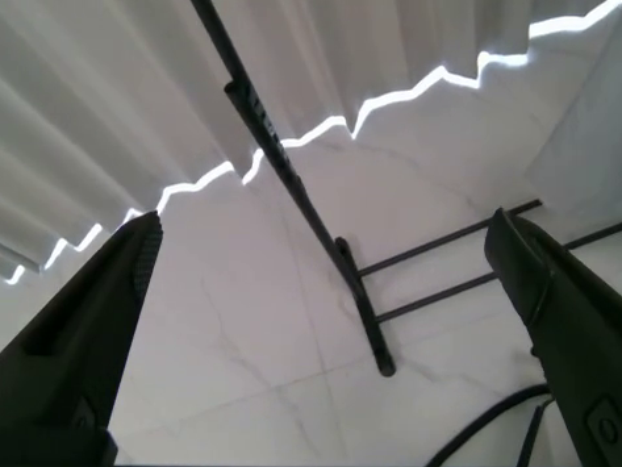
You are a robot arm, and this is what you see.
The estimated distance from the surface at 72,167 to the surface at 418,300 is 45 inches.
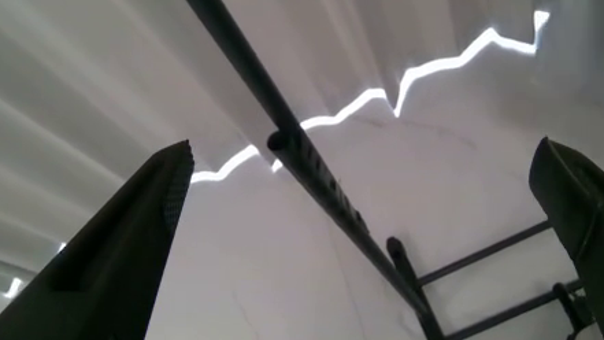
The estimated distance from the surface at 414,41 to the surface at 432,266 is 25 inches.
